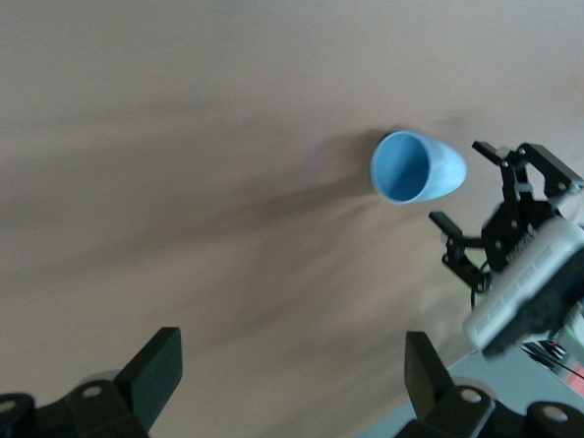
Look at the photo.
lateral and vertical end effector move to the light-blue cup located at 416,168: 4.9 inches to the right; 3.3 inches up.
gripper advance needed to reach the light-blue cup located at 416,168: 11.2 inches.
